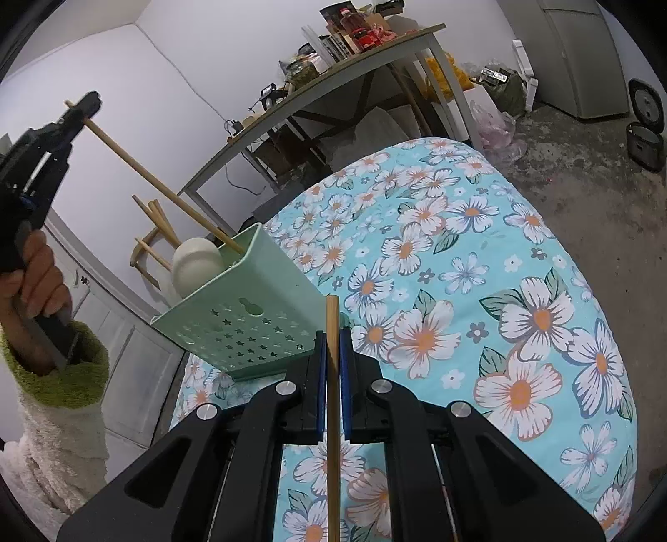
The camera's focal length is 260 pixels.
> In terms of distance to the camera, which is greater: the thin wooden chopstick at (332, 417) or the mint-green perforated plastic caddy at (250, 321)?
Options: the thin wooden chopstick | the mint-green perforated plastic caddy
the mint-green perforated plastic caddy
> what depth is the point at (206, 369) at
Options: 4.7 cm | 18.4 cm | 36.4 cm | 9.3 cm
36.4 cm
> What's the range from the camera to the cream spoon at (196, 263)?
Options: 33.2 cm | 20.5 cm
20.5 cm
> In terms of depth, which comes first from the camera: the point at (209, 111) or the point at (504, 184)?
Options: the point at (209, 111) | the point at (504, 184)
the point at (504, 184)
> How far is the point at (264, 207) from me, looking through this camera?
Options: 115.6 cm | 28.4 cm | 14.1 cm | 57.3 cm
115.6 cm
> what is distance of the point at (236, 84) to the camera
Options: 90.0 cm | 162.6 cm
162.6 cm
